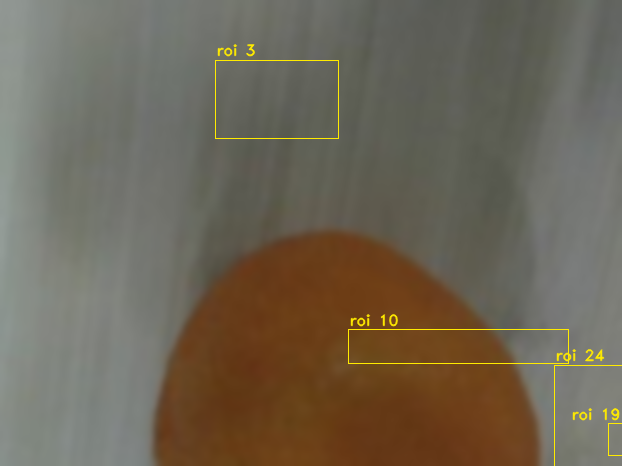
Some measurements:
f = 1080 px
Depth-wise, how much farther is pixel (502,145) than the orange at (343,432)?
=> 0.059m.
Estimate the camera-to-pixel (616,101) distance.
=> 0.248m.
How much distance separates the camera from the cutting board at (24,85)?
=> 0.230m.
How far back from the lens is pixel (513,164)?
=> 0.249m.
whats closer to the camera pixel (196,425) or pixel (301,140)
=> Pixel (196,425).
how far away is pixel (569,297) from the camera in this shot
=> 0.261m.
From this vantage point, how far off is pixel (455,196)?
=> 0.250m.
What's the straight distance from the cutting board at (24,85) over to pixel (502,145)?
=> 0.107m.
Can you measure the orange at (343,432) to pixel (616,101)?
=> 0.107m.
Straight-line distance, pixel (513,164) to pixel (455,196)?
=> 0.015m.
